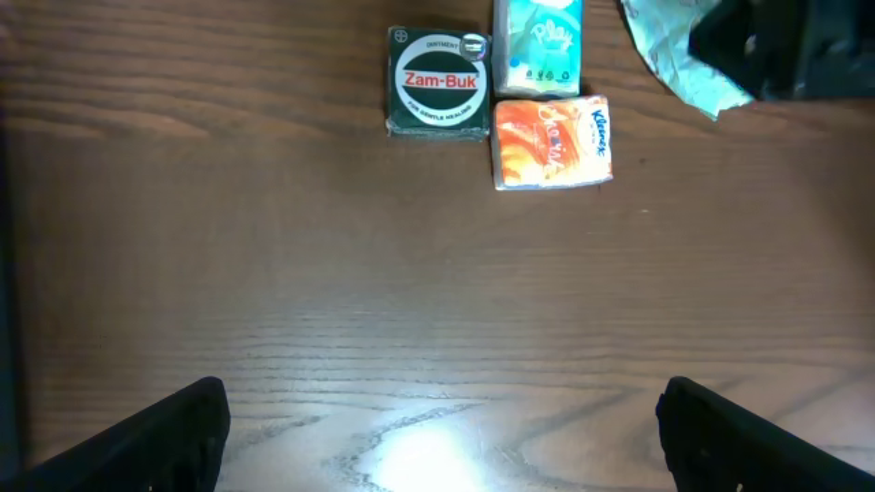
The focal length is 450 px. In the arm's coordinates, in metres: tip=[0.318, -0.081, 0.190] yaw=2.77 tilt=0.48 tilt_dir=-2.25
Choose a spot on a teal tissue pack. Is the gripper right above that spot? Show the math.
Teal tissue pack: at (539, 25)
Spot straight below the gripper: (392, 297)
Offset right in the picture ≈ 0.086 m
Offset up in the picture ≈ 0.169 m
Picture right, in the arm's axes = (cos(yaw), sin(yaw)) = (cos(2.77), sin(2.77)) = (-0.932, 0.363)
Picture up, in the arm's axes = (-sin(yaw), cos(yaw)) = (-0.363, -0.932)
Move = offset right × picture right + offset up × picture up = 0.086 × (-0.932, 0.363) + 0.169 × (-0.363, -0.932) = (-0.141, -0.126) m
Target = tip + move = (0.318, -0.081) + (-0.141, -0.126) = (0.177, -0.207) m
Length of the move = √((-0.141)² + (-0.126)²) = 0.189 m
Lined up (within 0.02 m)? 0.189 ≥ 0.02, so no
